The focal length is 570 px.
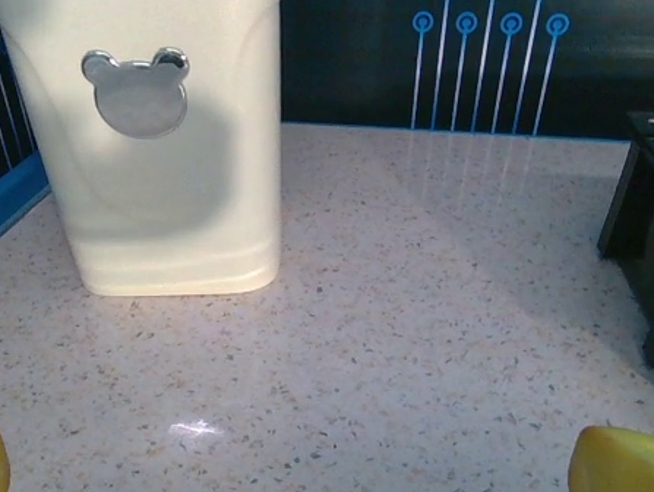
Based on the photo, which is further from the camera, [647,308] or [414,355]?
[647,308]

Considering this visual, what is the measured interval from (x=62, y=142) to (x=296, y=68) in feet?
1.068

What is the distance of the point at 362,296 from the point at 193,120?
13.3 centimetres

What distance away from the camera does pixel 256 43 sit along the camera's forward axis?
245 millimetres

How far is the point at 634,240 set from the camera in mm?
329

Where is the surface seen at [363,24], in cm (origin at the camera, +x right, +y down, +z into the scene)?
(3.2, -20.0, 51.8)

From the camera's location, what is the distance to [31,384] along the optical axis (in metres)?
0.260

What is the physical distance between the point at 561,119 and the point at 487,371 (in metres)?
0.342

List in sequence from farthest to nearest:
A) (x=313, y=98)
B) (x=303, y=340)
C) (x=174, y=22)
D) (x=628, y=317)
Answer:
(x=313, y=98) > (x=628, y=317) > (x=303, y=340) > (x=174, y=22)

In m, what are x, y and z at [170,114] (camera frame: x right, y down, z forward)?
(-0.072, -0.060, 0.255)

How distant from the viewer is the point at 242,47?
24.3 centimetres

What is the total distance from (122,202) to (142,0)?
0.099 meters

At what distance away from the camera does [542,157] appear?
0.475m

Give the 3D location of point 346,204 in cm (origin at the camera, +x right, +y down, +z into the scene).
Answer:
(1.3, -3.0, 40.8)

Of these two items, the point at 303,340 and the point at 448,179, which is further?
the point at 448,179

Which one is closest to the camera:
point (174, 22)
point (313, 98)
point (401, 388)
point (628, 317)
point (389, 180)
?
point (174, 22)

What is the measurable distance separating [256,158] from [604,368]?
193mm

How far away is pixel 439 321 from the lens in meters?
0.304

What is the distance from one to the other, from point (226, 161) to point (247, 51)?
0.054m

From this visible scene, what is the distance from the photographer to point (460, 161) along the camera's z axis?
0.469 m

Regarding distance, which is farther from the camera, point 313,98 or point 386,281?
point 313,98

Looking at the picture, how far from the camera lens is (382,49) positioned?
1.727ft

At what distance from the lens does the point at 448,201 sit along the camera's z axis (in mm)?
413
